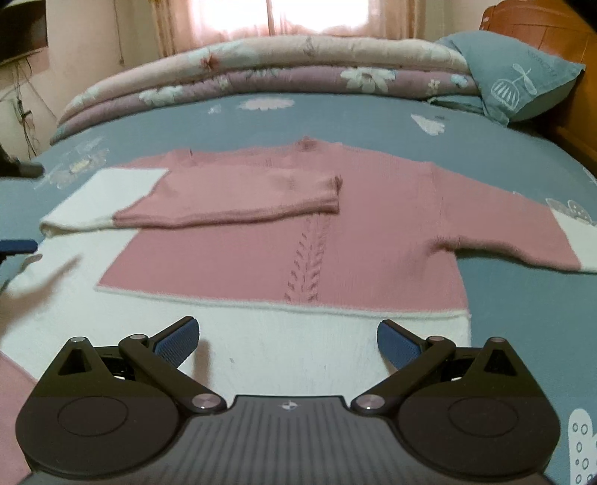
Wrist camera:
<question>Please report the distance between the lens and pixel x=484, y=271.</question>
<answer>179 millimeters</answer>
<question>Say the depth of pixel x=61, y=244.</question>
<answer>241 millimeters</answer>
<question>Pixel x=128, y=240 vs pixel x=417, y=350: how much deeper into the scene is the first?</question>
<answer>147 millimeters</answer>
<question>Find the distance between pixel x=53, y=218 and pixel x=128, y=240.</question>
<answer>163 millimeters</answer>
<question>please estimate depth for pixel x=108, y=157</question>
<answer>460 millimeters</answer>
